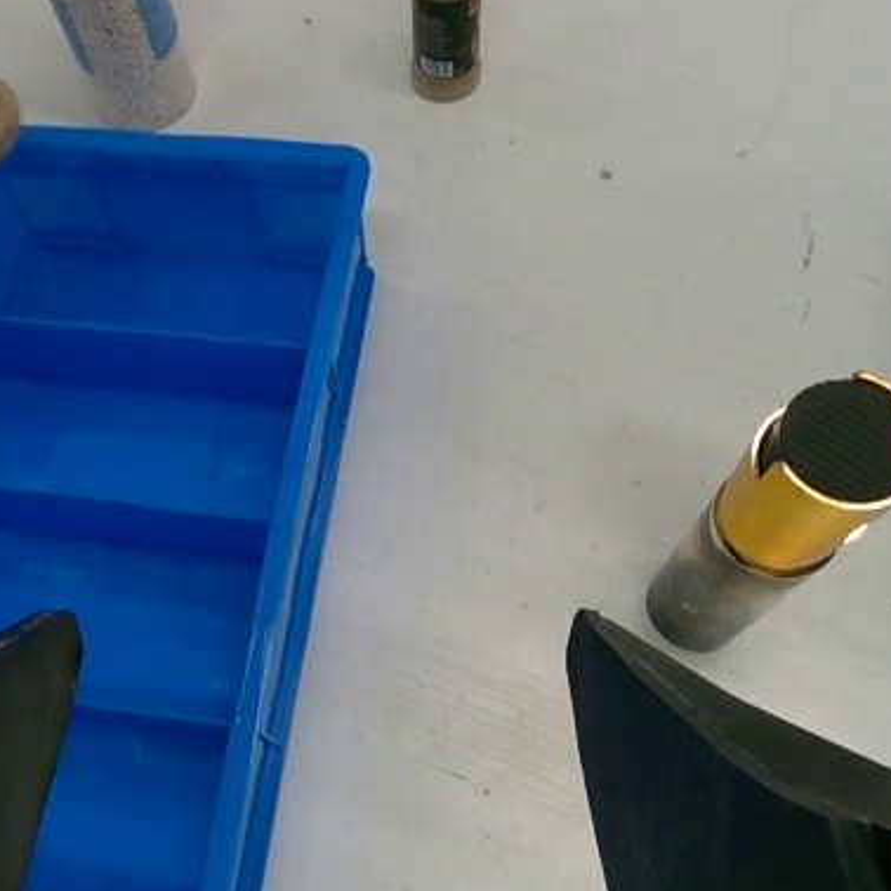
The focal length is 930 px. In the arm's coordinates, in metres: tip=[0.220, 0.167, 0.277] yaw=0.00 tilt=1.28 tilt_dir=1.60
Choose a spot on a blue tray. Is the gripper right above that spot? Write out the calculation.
Blue tray: pixel (100, 413)
Going straight down, the gripper lands at: (404, 806)
Gap right in the picture ~ -0.150 m
Gap up in the picture ~ 0.189 m
Picture right, in the arm's axes = (cos(yaw), sin(yaw)) = (cos(0.00), sin(0.00)) = (1.000, 0.000)
Picture up, in the arm's axes = (-sin(yaw), cos(yaw)) = (0.000, 1.000)
Move = gap right * picture right + gap up * picture up = -0.150 * (1.000, 0.000) + 0.189 * (0.000, 1.000) = (-0.150, 0.189) m
New position = tip + move = (0.220, 0.167) + (-0.150, 0.189) = (0.070, 0.356) m
Distance to move = sqrt((-0.150)**2 + 0.189**2) = 0.241 m
Lined up (within 0.02 m)? 0.241 >= 0.02, so no
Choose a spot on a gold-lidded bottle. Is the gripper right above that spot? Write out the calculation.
Gold-lidded bottle: pixel (842, 453)
Going straight down, the gripper lands at: (404, 806)
Gap right in the picture ~ 0.130 m
Gap up in the picture ~ 0.075 m
Picture right, in the arm's axes = (cos(yaw), sin(yaw)) = (cos(0.00), sin(0.00)) = (1.000, 0.000)
Picture up, in the arm's axes = (-sin(yaw), cos(yaw)) = (0.000, 1.000)
Move = gap right * picture right + gap up * picture up = 0.130 * (1.000, 0.000) + 0.075 * (0.000, 1.000) = (0.130, 0.075) m
New position = tip + move = (0.220, 0.167) + (0.130, 0.075) = (0.350, 0.242) m
Distance to move = sqrt(0.130**2 + 0.075**2) = 0.150 m
Lined up (within 0.02 m)? 0.150 >= 0.02, so no
